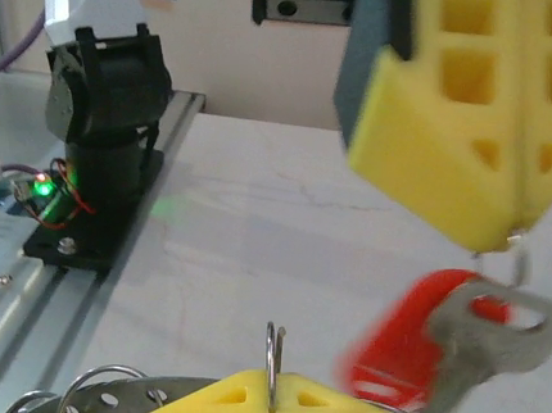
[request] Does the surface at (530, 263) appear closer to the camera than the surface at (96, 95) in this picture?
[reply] no
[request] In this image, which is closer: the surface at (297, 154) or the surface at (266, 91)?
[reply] the surface at (297, 154)
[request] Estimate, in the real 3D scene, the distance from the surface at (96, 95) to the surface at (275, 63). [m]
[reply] 0.384 m
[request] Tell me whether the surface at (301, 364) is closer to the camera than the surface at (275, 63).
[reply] yes
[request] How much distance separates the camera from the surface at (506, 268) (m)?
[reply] 0.448 m
